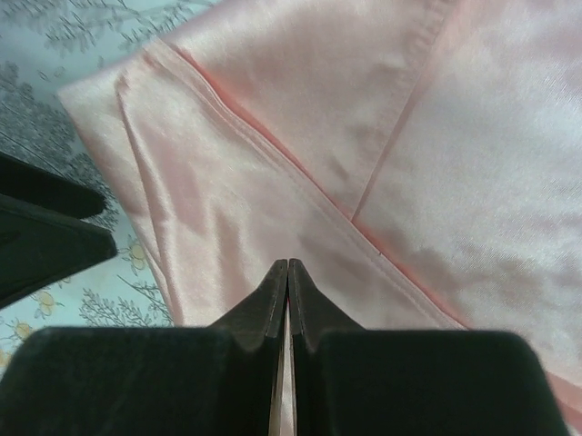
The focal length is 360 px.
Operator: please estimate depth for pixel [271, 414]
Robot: 6.7 centimeters or so.
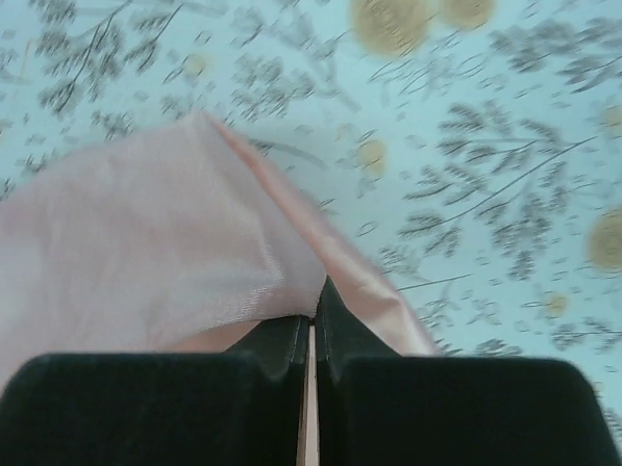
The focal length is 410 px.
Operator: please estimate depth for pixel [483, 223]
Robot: 22.0 centimeters or so.
